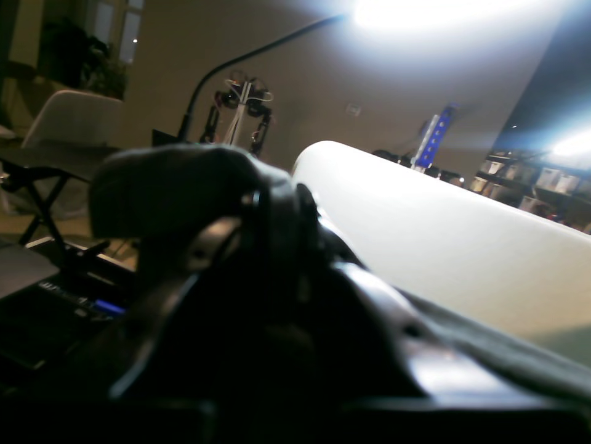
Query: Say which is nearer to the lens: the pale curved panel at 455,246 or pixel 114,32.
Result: The pale curved panel at 455,246
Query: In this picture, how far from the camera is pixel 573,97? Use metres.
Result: 2.48m
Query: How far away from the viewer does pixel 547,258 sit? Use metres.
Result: 0.67m
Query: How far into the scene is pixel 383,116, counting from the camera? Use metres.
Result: 2.58m
